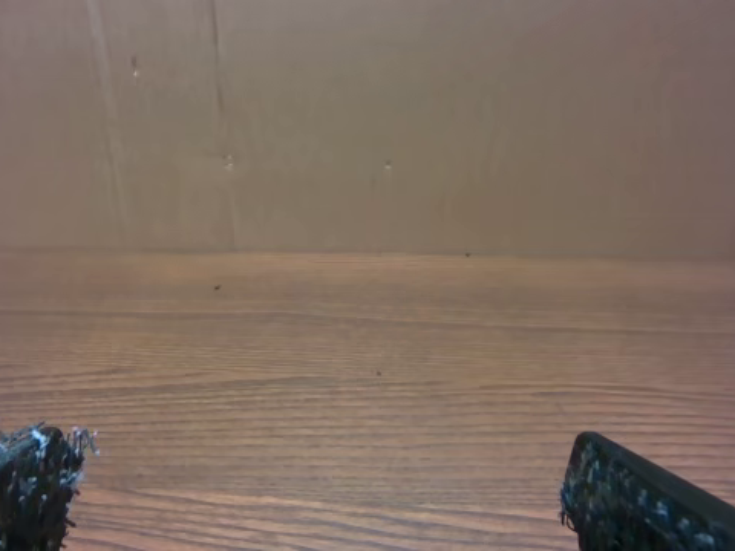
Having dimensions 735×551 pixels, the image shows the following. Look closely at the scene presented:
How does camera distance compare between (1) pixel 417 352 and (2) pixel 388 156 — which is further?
(2) pixel 388 156

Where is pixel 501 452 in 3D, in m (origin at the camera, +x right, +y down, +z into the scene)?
(0.088, 0.117, 0.337)

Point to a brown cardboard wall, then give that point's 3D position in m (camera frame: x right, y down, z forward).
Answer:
[333,124], at (-0.041, -0.174, 0.572)

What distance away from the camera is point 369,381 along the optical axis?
40.0 centimetres

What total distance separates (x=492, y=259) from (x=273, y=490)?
1.341 ft

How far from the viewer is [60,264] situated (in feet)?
1.950

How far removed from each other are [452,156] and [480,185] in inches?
1.92

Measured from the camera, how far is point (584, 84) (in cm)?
55.3

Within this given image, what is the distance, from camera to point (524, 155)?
58.5cm

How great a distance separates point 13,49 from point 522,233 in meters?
0.640

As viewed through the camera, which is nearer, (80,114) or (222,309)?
(222,309)

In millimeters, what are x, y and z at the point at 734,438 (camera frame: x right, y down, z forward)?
(247, 110, 355)

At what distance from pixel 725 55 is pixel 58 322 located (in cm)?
73.4

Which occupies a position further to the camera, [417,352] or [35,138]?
[35,138]

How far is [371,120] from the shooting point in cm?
56.9

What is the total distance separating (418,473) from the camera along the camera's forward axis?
12.53 inches

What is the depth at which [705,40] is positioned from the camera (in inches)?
21.01

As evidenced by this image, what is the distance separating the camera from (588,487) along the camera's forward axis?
0.093 m
